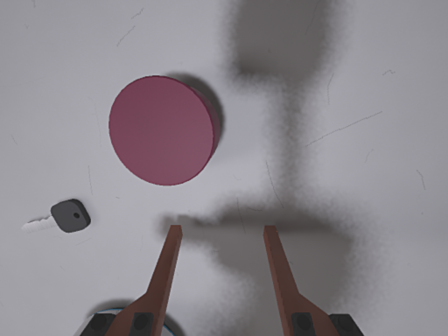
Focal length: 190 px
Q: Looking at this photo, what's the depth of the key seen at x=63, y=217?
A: approximately 11.9 cm
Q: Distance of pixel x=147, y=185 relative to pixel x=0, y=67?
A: approximately 9.7 cm
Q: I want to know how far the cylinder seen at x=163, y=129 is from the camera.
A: approximately 7.9 cm
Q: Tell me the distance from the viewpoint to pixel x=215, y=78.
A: approximately 9.2 cm
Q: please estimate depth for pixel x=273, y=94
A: approximately 9.2 cm
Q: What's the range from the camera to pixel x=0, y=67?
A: approximately 10.0 cm
